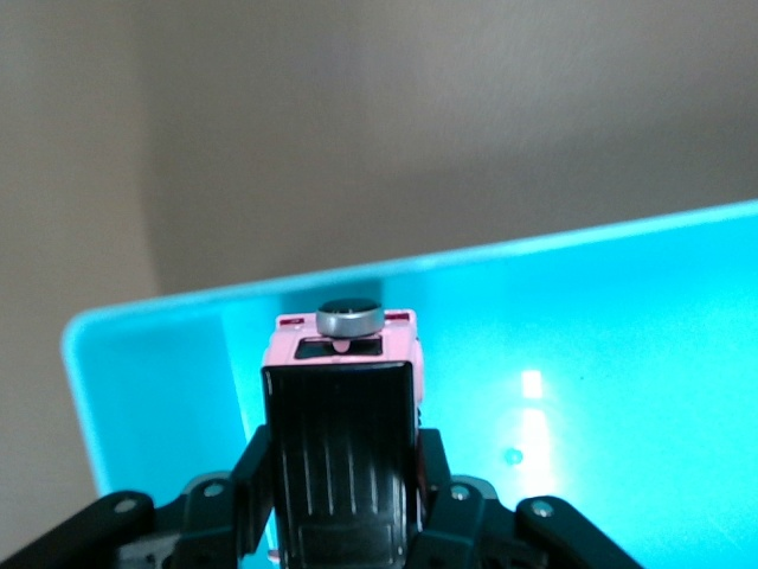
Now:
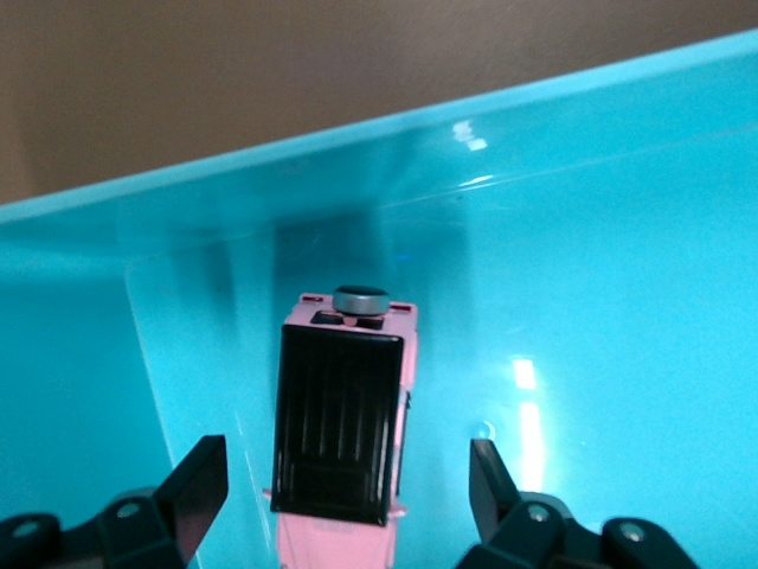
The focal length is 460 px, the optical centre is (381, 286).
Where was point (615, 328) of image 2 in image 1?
[624, 375]
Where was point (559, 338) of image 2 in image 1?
[577, 381]
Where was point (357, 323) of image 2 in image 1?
moved
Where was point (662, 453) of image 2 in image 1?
[659, 478]
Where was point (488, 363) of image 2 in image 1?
[518, 398]
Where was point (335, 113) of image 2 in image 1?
[402, 190]
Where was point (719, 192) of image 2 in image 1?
[715, 269]
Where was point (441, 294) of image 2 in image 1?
[482, 341]
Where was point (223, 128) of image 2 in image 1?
[308, 198]
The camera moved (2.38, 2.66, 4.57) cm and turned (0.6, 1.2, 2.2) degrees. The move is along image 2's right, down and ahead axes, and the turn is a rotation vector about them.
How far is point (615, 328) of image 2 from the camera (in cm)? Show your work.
Match in image 1: (624, 375)
Lens distortion: small
Without the rotation = (624, 375) rotated by (-0.6, -1.2, -2.2) degrees = (616, 370)
Shift in y = 370 − 328 = 42 px
Pixels from centre = 370 − 286 = 84 px
Depth = (focal length × move down − pixels from centre × move ahead) ÷ shift = (460 × 2.66 − 84 × 4.57) ÷ 42 = (1223.6 − 383.88) ÷ 42 = 839.72 ÷ 42 = 20.0 cm
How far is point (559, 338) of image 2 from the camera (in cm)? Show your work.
Match in image 1: (577, 381)
Lens distortion: small
Without the rotation = (577, 381) rotated by (-0.6, -1.2, -2.2) degrees = (570, 378)
Shift in y = 378 − 338 = 40 px
Pixels from centre = 378 − 286 = 92 px
Depth = (focal length × move down − pixels from centre × move ahead) ÷ shift = (460 × 2.66 − 92 × 4.57) ÷ 40 = (1223.6 − 420.44) ÷ 40 = 803.16 ÷ 40 = 20.1 cm
